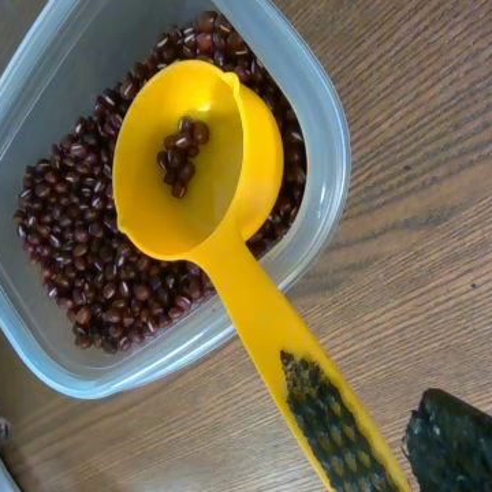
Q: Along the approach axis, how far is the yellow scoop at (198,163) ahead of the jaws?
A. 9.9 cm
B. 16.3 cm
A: A
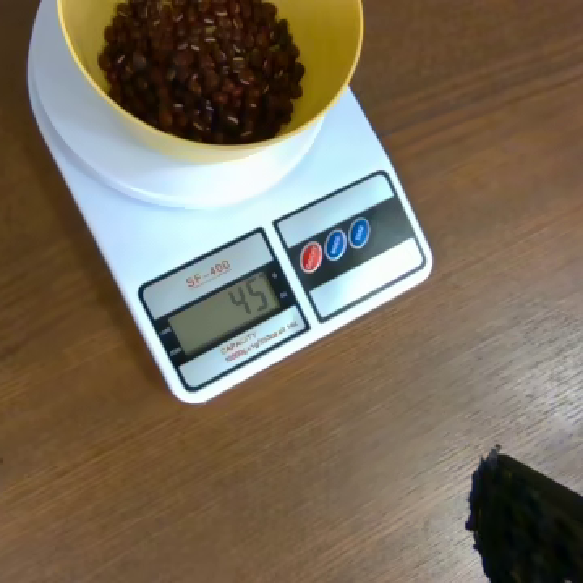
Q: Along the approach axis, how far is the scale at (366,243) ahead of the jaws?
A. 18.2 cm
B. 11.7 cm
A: A
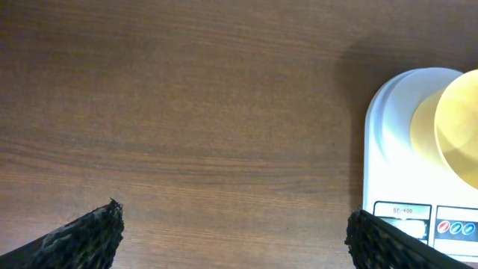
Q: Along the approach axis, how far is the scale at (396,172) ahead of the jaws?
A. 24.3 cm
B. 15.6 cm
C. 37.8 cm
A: B
